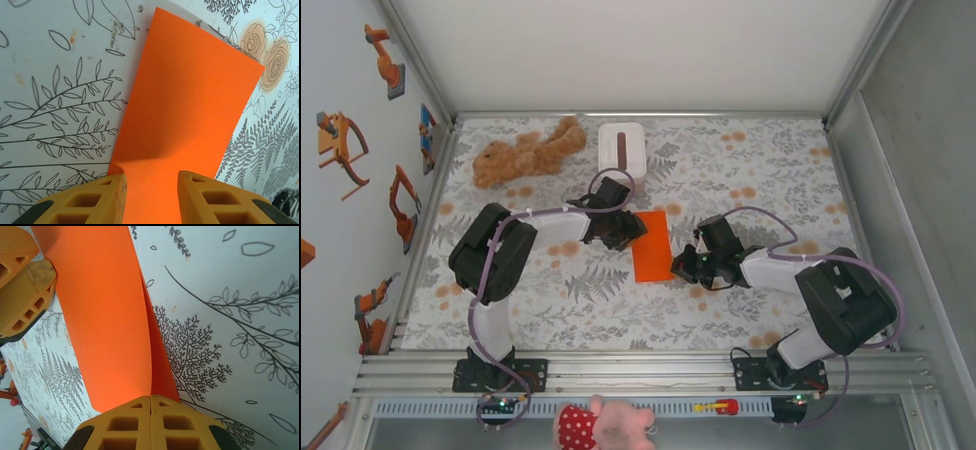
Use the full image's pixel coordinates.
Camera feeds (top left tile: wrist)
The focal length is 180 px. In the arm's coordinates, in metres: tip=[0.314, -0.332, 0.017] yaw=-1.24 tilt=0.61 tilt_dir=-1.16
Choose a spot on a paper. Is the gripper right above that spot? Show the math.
Paper: pixel (187, 103)
Spot straight below the gripper: (144, 173)
Offset right in the picture ~ 0.027 m
Offset up in the picture ~ 0.034 m
Picture right, in the arm's axes = (cos(yaw), sin(yaw)) = (cos(-1.24), sin(-1.24)) = (0.325, -0.946)
Picture up, in the arm's axes = (-sin(yaw), cos(yaw)) = (0.946, 0.325)
Move = offset right * picture right + offset up * picture up = 0.027 * (0.325, -0.946) + 0.034 * (0.946, 0.325) = (0.041, -0.014) m
Goal = tip + move = (0.314, -0.332) + (0.041, -0.014) = (0.355, -0.346) m
Distance to move = sqrt(0.041**2 + (-0.014)**2) = 0.043 m
Lined up (within 0.02 m)? 0.043 >= 0.02, so no
